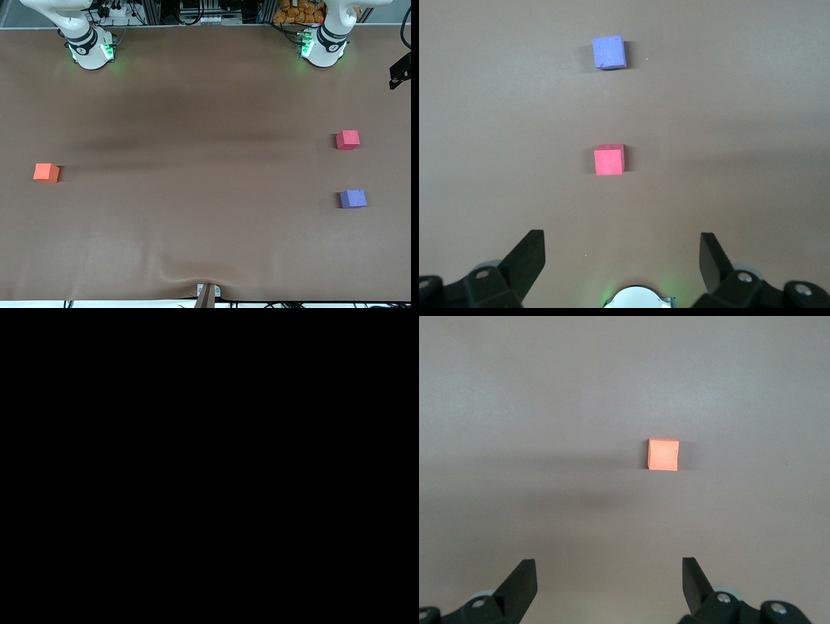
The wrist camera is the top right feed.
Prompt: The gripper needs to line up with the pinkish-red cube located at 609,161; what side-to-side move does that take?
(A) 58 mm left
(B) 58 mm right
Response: A

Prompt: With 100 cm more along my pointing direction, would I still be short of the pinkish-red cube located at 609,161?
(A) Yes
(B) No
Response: B

